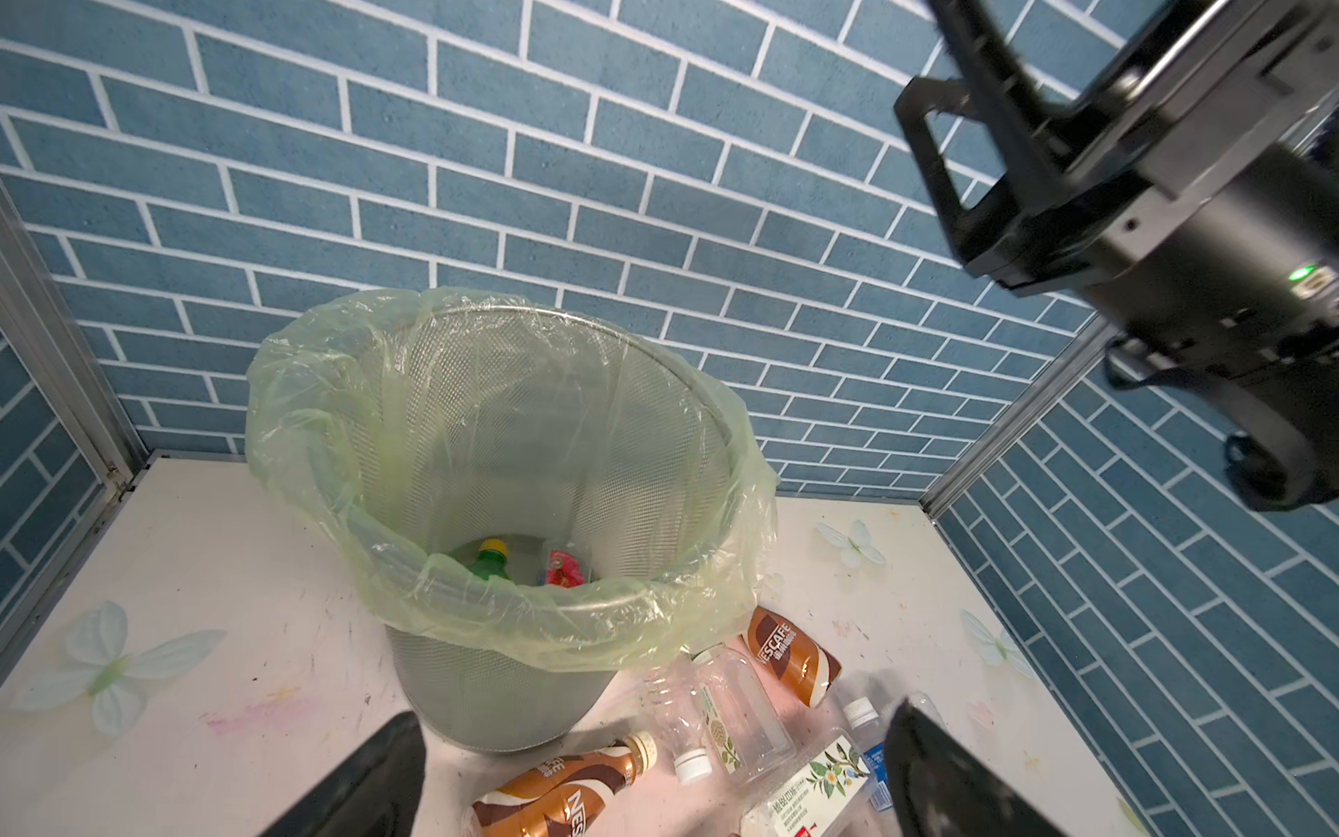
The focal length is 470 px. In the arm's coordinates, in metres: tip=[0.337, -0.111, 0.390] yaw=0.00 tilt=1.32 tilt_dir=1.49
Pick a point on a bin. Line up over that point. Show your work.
Bin: at (508, 600)
Going straight down, the gripper lands: below the image
Error right in the image: about -0.033 m
Error up in the image: about 0.077 m
Image right, in the arm's axes = (cos(yaw), sin(yaw)) = (cos(0.00), sin(0.00)) = (1.000, 0.000)
Image up, in the arm's axes = (-sin(yaw), cos(yaw)) = (0.000, 1.000)
Move = error right * image right + error up * image up = -0.033 * (1.000, 0.000) + 0.077 * (0.000, 1.000) = (-0.033, 0.077) m
Target = tip + move = (0.337, -0.111) + (-0.033, 0.077) = (0.304, -0.034) m
Distance to move = sqrt((-0.033)^2 + 0.077^2) = 0.084 m
Lined up to begin with (within 0.02 m)? 0.084 >= 0.02, so no
